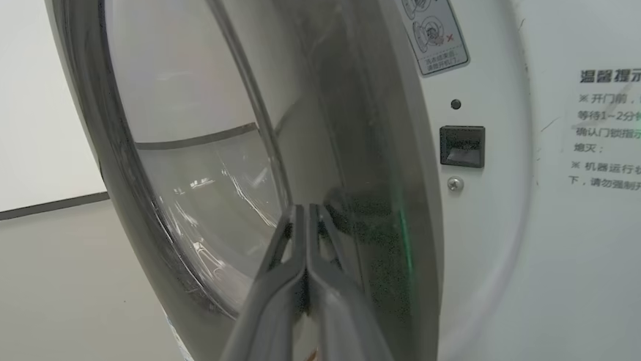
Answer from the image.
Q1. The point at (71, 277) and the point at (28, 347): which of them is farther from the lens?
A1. the point at (71, 277)

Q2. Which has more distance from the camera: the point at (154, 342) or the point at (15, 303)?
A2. the point at (15, 303)

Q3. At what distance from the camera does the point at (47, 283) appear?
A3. 978 millimetres

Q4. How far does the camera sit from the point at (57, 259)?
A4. 1092 millimetres

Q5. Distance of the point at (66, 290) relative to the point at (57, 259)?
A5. 221 millimetres

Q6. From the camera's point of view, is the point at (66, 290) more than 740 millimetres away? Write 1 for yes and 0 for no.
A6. 1

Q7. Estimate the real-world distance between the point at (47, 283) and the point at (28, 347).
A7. 266 millimetres

